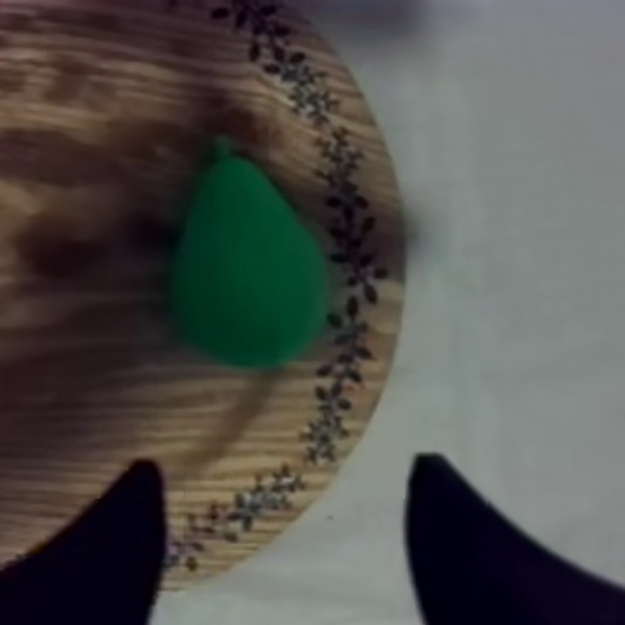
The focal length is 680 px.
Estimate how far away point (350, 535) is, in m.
0.326
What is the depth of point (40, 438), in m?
0.276
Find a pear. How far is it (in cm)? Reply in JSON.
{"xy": [248, 274], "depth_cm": 23.8}
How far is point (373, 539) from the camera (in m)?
0.329
